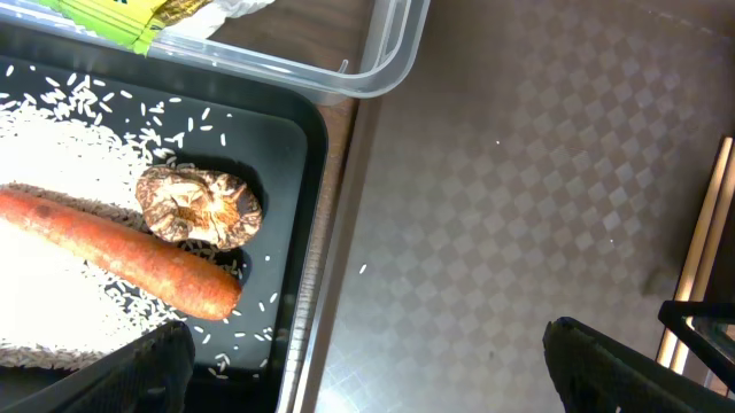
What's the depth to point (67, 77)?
The depth is 19.8 cm.
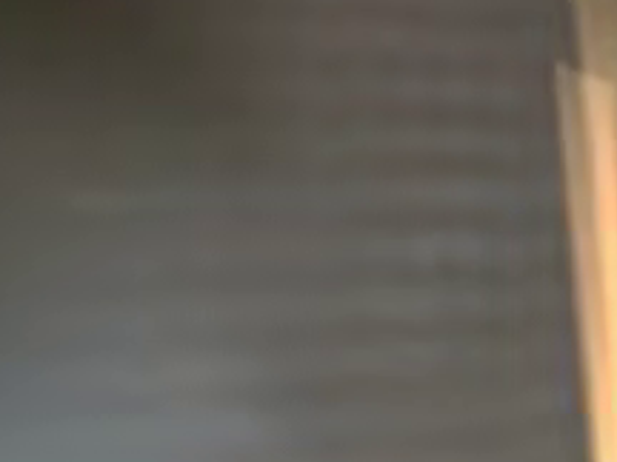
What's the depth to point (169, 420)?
The depth is 27.7 cm.
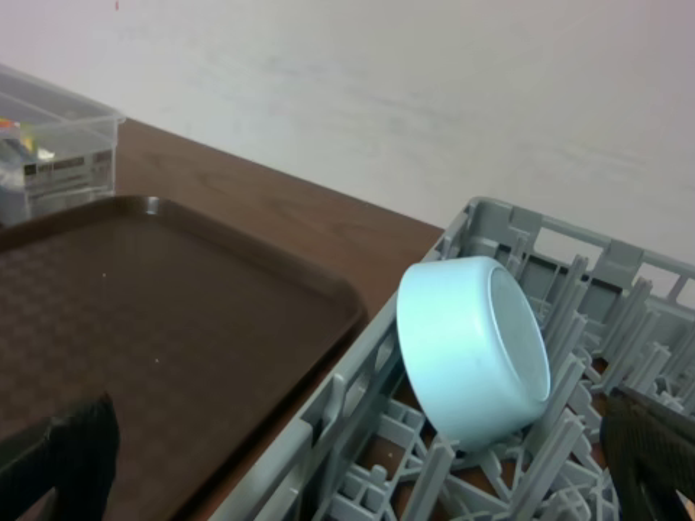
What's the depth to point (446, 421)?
The depth is 24.7 cm.
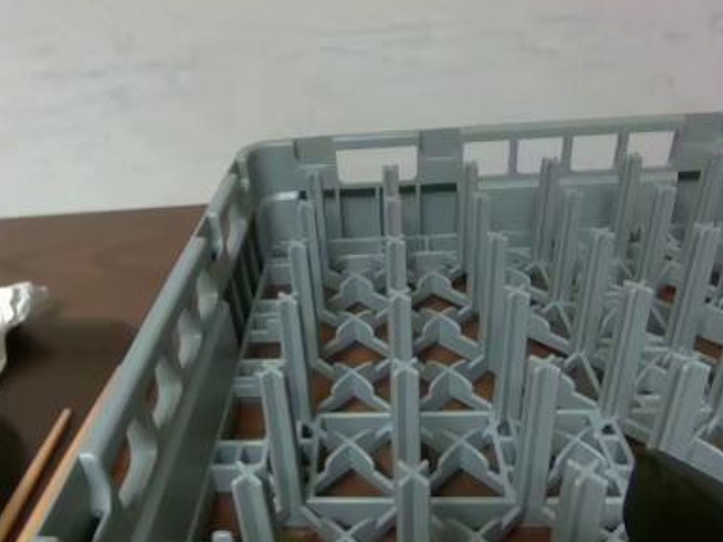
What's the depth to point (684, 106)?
The depth is 58.7 cm.
